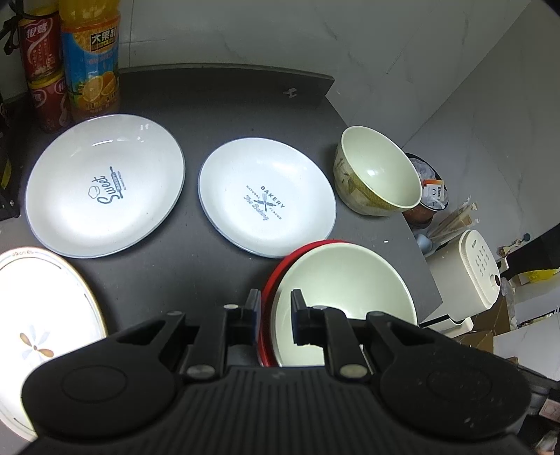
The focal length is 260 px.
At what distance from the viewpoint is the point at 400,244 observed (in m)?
0.39

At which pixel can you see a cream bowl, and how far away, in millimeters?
(346, 280), 247 millimeters

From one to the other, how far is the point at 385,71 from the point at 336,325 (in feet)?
2.17

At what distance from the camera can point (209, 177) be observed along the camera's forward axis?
0.949 feet

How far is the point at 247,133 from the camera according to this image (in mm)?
382

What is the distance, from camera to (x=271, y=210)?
1.063ft

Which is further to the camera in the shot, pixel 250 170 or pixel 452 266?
pixel 452 266

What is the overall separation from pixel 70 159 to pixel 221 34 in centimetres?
29.6

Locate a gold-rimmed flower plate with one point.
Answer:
[35, 332]

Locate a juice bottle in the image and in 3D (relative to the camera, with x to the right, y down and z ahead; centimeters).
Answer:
(91, 59), at (-22.0, -20.6, 19.5)

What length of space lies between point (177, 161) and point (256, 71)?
0.26 meters

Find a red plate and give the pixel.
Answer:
(271, 284)

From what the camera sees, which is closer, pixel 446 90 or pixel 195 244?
pixel 195 244

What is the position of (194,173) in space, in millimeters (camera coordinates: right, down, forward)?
(-107, -77, 317)

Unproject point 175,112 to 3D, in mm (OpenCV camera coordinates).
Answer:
(-160, -189, 353)

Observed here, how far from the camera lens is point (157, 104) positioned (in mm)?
350

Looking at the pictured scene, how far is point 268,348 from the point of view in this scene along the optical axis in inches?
6.82

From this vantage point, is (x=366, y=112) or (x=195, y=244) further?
(x=366, y=112)

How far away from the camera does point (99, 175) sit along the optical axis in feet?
0.86

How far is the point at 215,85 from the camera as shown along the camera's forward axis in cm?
39.8

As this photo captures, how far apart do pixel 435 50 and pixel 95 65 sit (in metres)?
0.74
